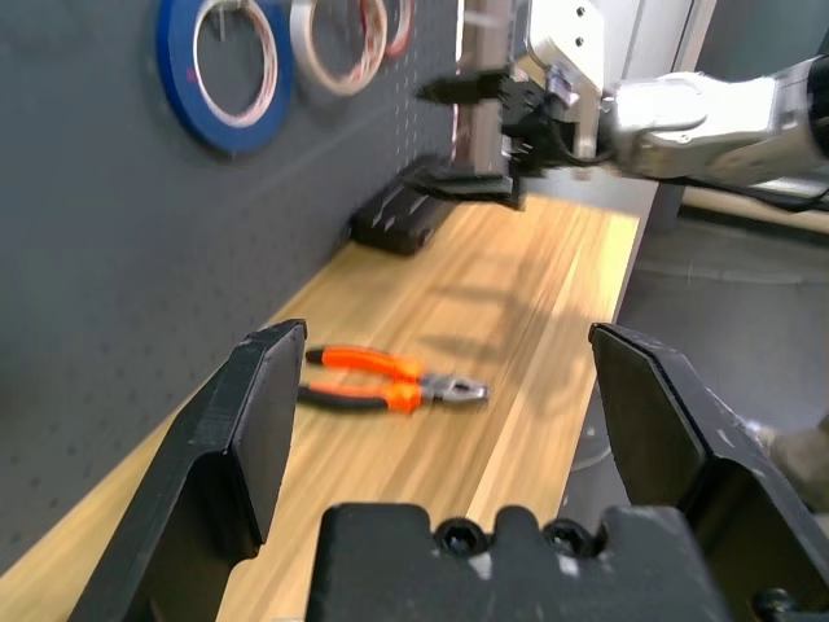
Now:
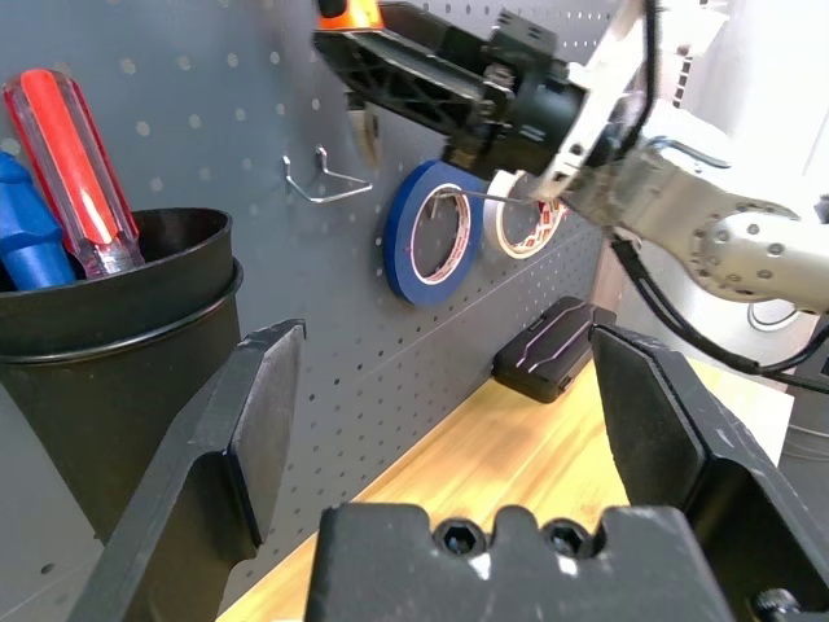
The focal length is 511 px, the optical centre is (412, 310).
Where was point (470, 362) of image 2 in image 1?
[320, 225]
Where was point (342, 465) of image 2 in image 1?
[180, 345]
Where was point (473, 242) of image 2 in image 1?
[285, 75]
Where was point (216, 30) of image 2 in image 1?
out of view
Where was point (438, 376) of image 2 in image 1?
[282, 241]
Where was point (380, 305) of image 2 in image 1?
[177, 152]
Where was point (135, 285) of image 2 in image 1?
out of view
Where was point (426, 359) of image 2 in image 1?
[261, 221]
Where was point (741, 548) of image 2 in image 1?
on the gripper
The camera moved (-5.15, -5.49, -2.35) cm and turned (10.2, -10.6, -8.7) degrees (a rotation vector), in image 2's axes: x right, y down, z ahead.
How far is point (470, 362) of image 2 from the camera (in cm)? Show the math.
Same point in image 1: (320, 225)
Lens distortion: small
Without the rotation = (320, 225) rotated by (-10.2, 10.6, 8.7) degrees = (423, 312)
Parallax in y = 312 - 362 = -50 px
Pixels from centre = 312 - 310 = 2 px
Depth = (focal length * move down - pixels from centre * move ahead) / parallax = (511 * (-5.49) - 2 * (-2.35)) / (-50) = (-2805.39 - (-4.7)) / (-50) = -2800.69 / (-50) = 56.0 cm
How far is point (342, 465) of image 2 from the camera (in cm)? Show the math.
Same point in image 1: (180, 345)
Lens distortion: small
Without the rotation = (180, 345) rotated by (-10.2, 10.6, 8.7) degrees = (273, 406)
Parallax in x = 273 - 342 = -69 px
Pixels from centre = 273 - 412 = -139 px
Depth = (focal length * move right - pixels from centre * move ahead) / parallax = (511 * (-5.15) - (-139) * (-2.35)) / (-69) = (-2631.65 - 326.65) / (-69) = -2958.3 / (-69) = 42.9 cm
